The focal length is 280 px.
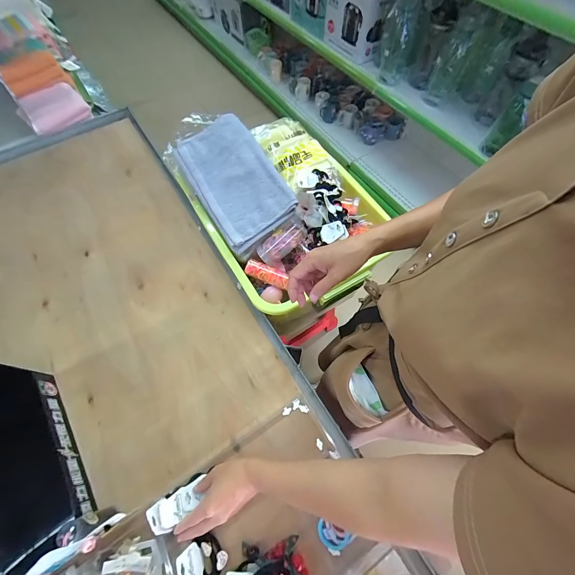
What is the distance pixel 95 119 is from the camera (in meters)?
0.877

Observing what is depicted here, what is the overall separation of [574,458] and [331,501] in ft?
0.862

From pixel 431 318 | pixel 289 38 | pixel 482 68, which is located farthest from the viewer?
pixel 289 38

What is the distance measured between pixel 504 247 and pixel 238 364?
1.627 ft

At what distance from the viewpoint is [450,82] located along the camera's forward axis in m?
1.055

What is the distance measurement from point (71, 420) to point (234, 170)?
0.613m

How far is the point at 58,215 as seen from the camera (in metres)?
0.745

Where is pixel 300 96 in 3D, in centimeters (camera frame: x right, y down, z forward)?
(7.9, -115.3, 170.8)

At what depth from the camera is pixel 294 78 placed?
1.744 meters

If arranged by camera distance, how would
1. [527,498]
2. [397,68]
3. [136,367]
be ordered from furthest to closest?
[397,68] → [136,367] → [527,498]

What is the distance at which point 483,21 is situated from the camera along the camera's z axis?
0.906 m

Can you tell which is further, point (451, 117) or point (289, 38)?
point (289, 38)

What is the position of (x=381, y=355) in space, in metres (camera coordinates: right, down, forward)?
(0.131, 0.095, 0.395)

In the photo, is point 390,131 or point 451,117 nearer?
point 451,117

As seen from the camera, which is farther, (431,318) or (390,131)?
(390,131)

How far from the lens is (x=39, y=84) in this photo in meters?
0.882

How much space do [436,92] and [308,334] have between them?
3.507 ft

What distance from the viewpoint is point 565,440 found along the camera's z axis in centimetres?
11.6

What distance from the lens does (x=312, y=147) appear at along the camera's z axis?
2.497 ft

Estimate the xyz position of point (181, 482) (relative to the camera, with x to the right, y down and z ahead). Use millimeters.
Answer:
(-181, 331, 481)

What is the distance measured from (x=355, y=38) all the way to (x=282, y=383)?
1.466m

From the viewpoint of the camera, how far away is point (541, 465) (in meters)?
0.126

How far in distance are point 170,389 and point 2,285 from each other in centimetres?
53.1
